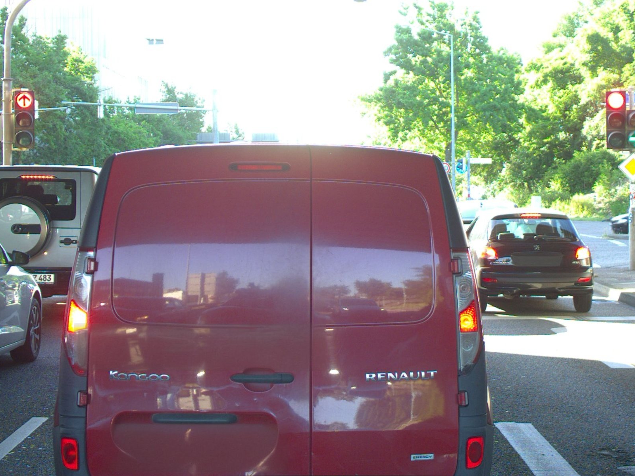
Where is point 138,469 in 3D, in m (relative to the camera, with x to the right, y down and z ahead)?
(-0.67, 0.86, 5.09)

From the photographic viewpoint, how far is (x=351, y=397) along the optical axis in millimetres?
5087

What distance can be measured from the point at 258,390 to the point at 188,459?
1.27 ft

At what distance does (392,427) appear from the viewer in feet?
16.7

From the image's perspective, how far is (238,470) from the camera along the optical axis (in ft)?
16.6

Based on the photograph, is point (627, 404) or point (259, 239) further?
point (627, 404)

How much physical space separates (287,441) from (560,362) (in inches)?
333

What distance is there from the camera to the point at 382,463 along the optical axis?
5091mm

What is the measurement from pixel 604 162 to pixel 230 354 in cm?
7478

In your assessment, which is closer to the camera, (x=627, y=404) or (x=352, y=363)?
(x=352, y=363)

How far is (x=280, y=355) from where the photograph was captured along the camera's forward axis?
200 inches

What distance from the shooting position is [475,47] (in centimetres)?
7455

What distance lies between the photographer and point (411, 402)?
5.13 m

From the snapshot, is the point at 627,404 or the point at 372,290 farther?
the point at 627,404

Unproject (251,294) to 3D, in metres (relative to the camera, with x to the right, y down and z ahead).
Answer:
(-0.25, 0.21, 5.07)

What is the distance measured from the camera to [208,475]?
5.07m

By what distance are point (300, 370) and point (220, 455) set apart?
0.43m

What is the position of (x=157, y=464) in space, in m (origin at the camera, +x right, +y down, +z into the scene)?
(-0.60, 0.84, 5.07)

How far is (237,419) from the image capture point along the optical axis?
16.6ft

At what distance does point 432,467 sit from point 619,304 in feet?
51.7

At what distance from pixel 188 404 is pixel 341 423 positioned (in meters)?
0.58
